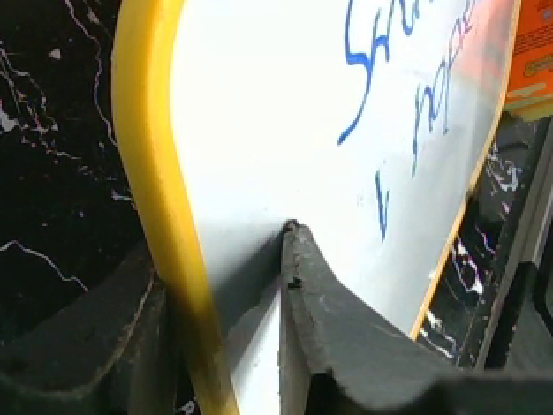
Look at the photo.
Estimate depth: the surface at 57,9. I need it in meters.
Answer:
0.264m.
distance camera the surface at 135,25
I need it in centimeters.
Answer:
It's about 8.2cm away.
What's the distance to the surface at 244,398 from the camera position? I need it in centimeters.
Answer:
It's roughly 14.1cm from the lens.
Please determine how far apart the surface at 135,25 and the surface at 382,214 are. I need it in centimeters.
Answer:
Close to 15.4cm.
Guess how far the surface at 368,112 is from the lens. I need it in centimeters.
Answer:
Roughly 18.1cm.
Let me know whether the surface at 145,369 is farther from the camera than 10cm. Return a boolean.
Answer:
false
